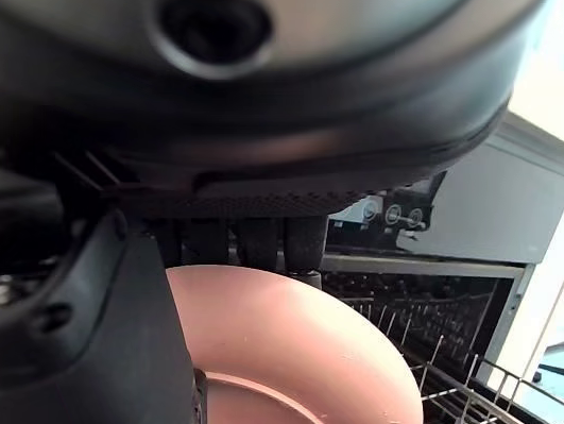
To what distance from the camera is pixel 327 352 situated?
118mm

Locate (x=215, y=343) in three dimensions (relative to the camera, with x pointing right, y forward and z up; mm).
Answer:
(-25, 117, -50)

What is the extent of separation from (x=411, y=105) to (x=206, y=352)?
0.355 feet

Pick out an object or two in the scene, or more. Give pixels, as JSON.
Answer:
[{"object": "pink plate", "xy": [291, 385]}]

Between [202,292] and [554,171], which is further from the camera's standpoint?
[554,171]

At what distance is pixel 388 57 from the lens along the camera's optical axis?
0.153ft

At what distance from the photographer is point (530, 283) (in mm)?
458

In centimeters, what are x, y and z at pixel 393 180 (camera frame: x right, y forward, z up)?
(2.2, 6.6, 0.6)

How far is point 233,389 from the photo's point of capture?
11.9 centimetres

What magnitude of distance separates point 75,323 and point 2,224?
1.9 cm

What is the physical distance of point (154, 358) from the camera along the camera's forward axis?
0.198 ft

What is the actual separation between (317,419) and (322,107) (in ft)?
0.39

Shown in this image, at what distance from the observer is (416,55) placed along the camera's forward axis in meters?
0.05

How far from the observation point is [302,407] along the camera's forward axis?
119 mm

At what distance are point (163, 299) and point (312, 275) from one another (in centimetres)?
8.6

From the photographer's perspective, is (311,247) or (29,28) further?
(311,247)

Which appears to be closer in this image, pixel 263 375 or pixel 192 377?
pixel 192 377

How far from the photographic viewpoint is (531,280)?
0.46 meters
